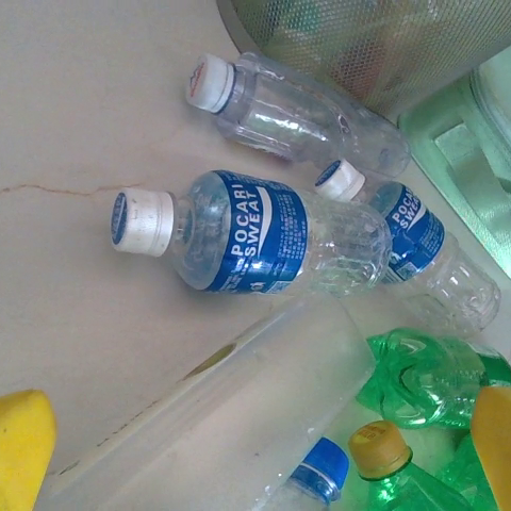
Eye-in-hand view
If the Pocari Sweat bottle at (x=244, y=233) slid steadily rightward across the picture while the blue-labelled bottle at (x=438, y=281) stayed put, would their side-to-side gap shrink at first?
yes
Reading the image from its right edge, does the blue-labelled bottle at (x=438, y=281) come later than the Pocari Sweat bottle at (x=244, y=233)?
no
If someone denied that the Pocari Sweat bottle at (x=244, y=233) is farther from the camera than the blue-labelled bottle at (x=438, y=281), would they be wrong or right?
right
